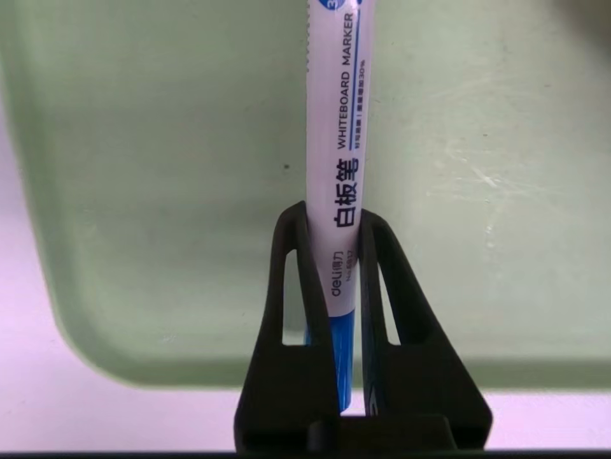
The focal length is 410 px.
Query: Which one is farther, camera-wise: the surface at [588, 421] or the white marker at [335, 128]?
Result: The surface at [588, 421]
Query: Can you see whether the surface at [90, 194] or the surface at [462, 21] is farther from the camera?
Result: The surface at [90, 194]
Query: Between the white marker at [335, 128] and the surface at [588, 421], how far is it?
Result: Around 176 mm
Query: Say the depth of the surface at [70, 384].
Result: Around 181 mm
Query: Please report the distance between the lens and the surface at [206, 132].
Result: Around 142 mm
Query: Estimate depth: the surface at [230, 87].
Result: Around 137 mm
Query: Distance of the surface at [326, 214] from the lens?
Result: Around 125 mm
